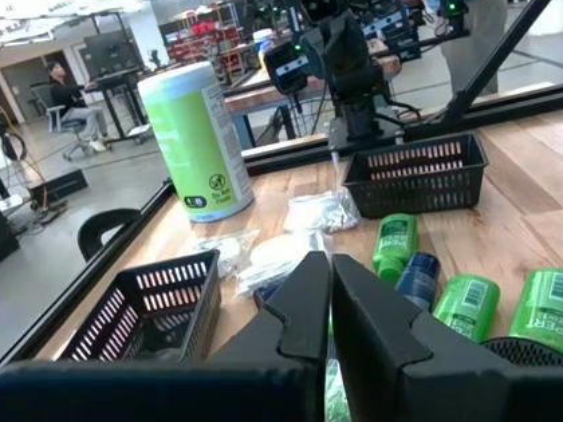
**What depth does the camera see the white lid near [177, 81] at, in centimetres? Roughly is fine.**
57 cm

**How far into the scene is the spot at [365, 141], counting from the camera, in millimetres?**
721 mm

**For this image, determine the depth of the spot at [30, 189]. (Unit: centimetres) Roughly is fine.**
424 cm

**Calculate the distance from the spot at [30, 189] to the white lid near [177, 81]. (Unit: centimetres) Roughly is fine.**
435 cm

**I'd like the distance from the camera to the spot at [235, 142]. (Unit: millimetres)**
641 mm

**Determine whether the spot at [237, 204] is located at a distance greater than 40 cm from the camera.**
yep

